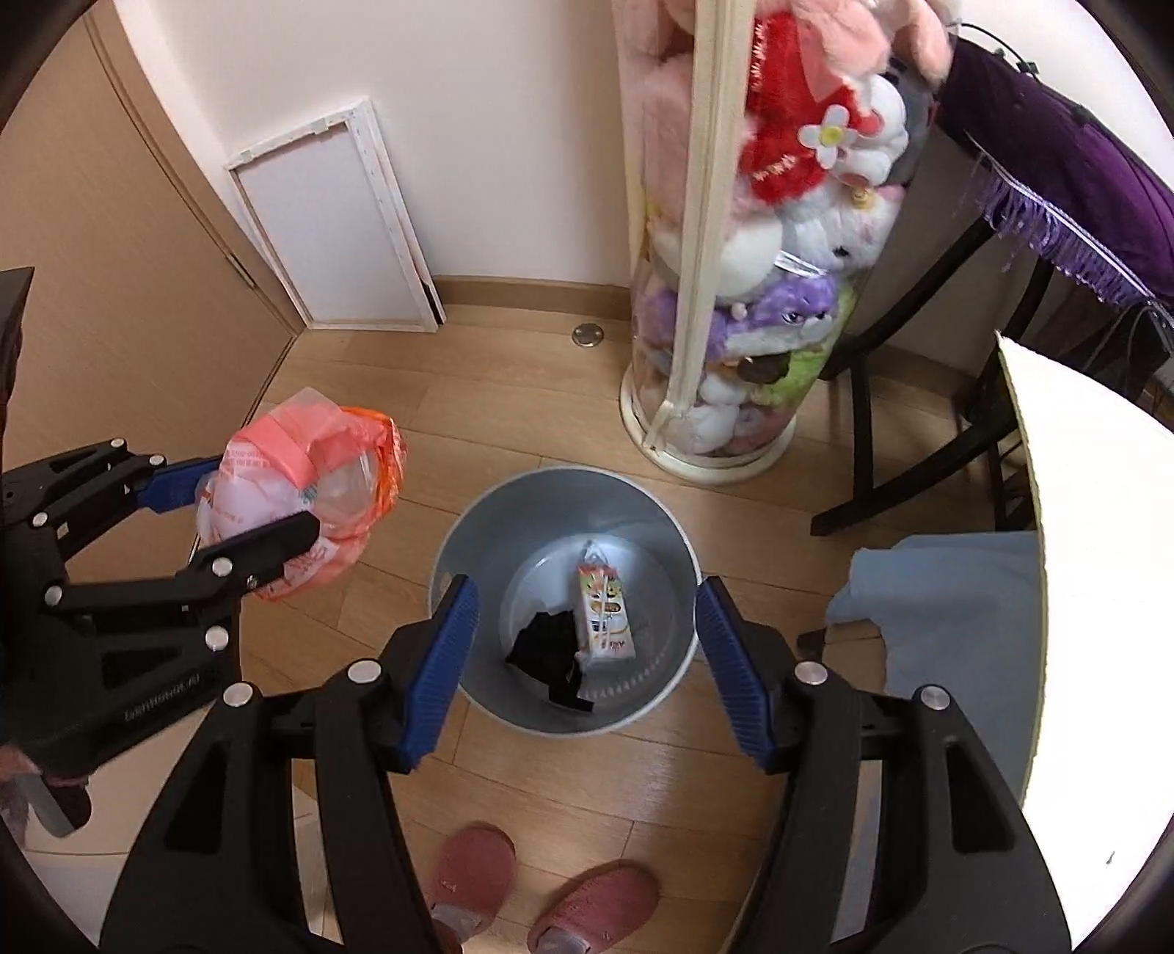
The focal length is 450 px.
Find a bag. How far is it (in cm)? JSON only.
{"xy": [307, 477], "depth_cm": 13.6}
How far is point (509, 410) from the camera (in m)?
0.759
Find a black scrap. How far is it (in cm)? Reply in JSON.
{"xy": [547, 649], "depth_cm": 54.2}
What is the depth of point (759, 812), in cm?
45.7
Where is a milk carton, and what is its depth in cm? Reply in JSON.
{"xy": [603, 612], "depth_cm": 53.1}
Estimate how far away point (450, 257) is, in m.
0.765
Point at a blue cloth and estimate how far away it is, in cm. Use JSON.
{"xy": [954, 610], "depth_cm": 20.3}
